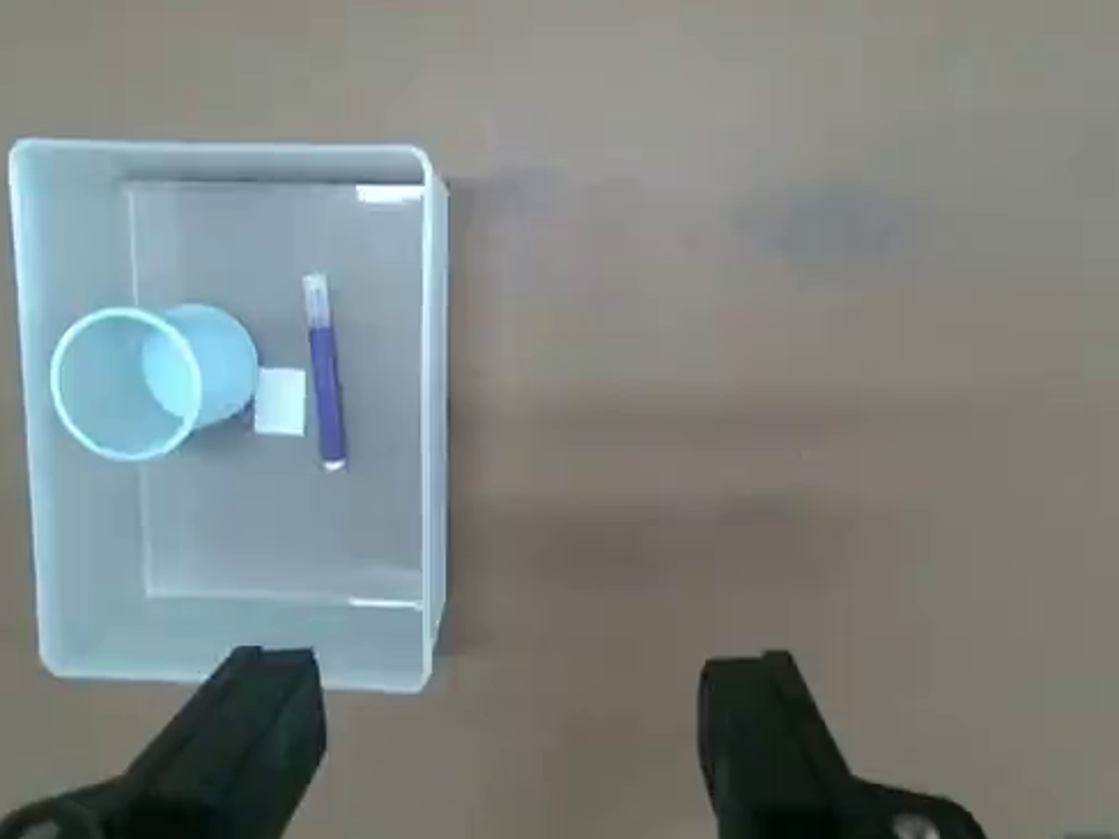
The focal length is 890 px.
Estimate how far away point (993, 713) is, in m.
0.634
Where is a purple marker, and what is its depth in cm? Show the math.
Location: (315, 286)
Opposite edges: (316, 273), (334, 470)
Size in the image = √((334 - 316)² + (470 - 273)²) = 198 px
Real size ≈ 13.5 cm
Depth = focal length · real size / size in the image = 890 · 13.5 / 198 = 60.7 cm
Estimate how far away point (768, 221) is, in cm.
58.7
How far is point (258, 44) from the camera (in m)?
0.579
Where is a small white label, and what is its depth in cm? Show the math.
Location: (279, 385)
Opposite edges: (279, 368), (279, 435)
Size in the image = 435 - 368 = 67 px
Real size ≈ 4.6 cm
Depth = focal length · real size / size in the image = 890 · 4.6 / 67 = 61.1 cm
